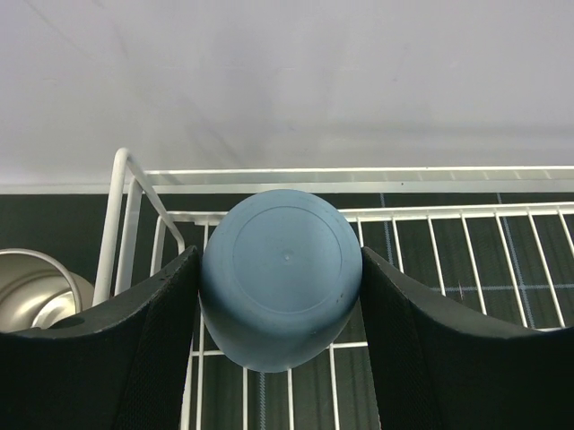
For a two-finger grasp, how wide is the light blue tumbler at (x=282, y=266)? 0.055 m
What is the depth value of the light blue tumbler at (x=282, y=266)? 0.119 m
